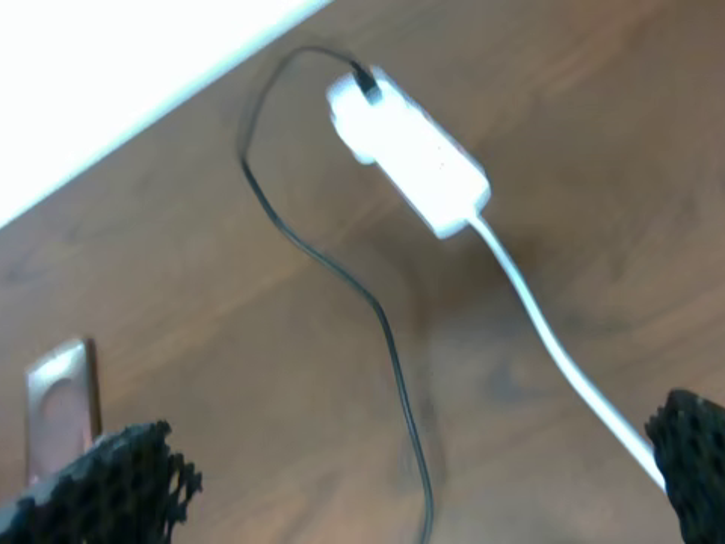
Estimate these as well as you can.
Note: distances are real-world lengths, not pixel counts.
Query: What's the spatial distance between the spot at (701,124) and the spot at (64,266)? Round it.
Result: About 68 cm.
Query: Straight-line distance, the spot at (228,330) to the spot at (85,260)? Round it.
Result: About 24 cm.
Query: What depth does the camera see the spot at (701,124) at? Round it.
Result: About 39 cm.
Query: What's the camera depth reading for the spot at (228,330)? Round it.
Result: About 47 cm.
Query: Please tell me the depth of the spot at (313,437) as seen from the camera. Round it.
Result: About 40 cm.
Query: Report the depth value at the spot at (85,260). Round it.
Result: About 59 cm.
Query: Depth of the spot at (647,59) from the viewer? Round it.
Result: About 44 cm.
Query: Calculate the distance from the spot at (59,80) to the spot at (647,59). Round it.
Result: About 64 cm.
